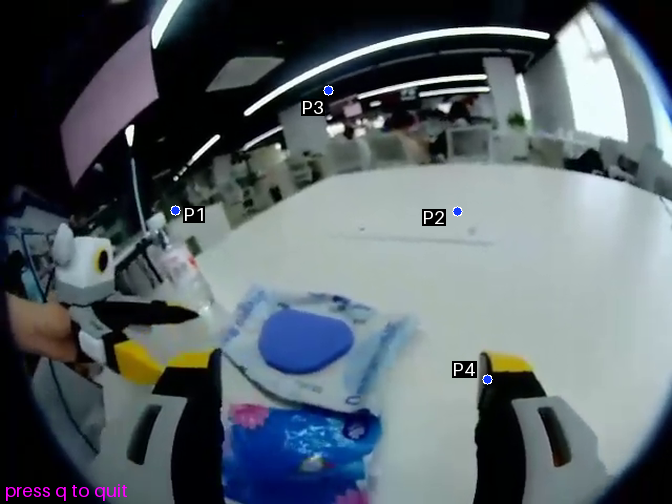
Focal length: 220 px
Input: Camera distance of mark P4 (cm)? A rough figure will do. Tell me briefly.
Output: 7 cm.
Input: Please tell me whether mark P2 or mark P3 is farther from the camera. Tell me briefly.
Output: Mark P3, by depth.
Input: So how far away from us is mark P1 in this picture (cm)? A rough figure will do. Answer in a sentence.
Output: That's 398 cm.
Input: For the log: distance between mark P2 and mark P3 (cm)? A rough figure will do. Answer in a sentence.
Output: The distance is about 556 cm.
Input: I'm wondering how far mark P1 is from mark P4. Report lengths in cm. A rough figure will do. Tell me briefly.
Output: Roughly 572 cm.
